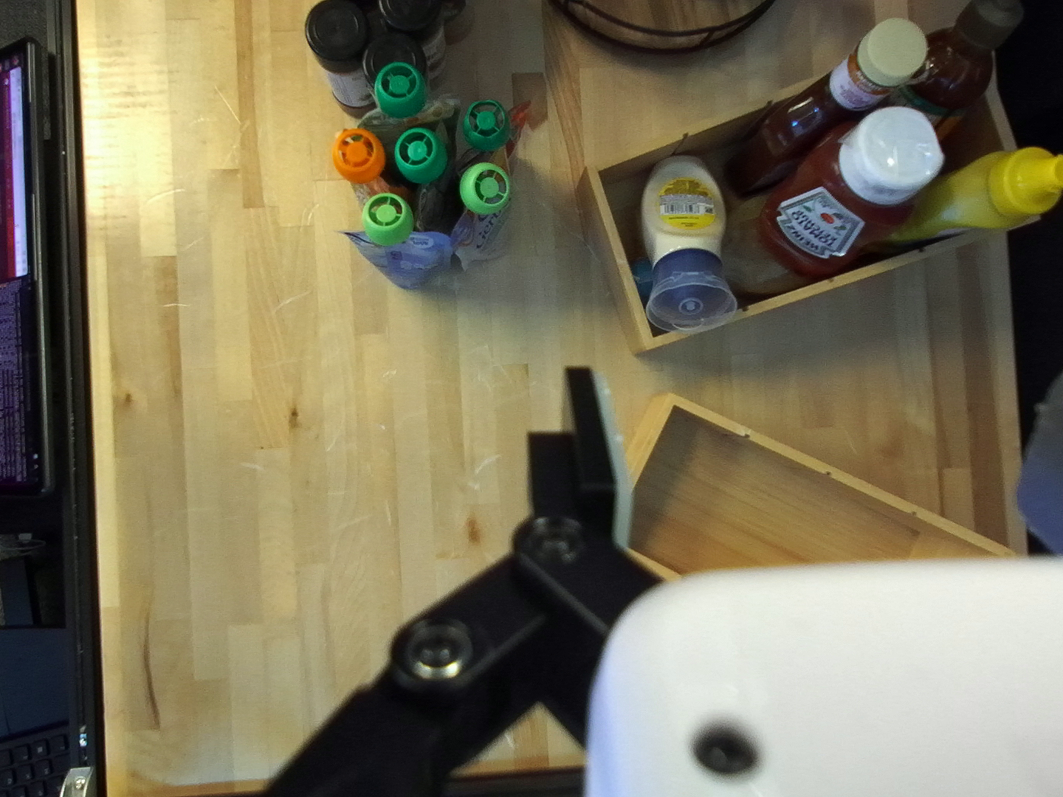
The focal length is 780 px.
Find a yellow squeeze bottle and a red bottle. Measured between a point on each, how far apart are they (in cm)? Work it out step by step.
Yellow squeeze bottle: at (997, 192), depth ≈ 47.0 cm
Red bottle: at (835, 209), depth ≈ 49.6 cm
Offset in the image plane ≈ 8.8 cm
Depth offset = 49.6 − 47.0 = 2.6 cm
Total distance = √(offset in the image plane² + depth offset²) = √(8.8² + 2.6²) = 9.2 cm
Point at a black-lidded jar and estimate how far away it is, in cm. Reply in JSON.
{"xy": [328, 43], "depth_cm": 53.2}
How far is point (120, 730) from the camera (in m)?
0.621
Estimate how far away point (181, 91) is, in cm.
63.4
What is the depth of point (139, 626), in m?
0.624
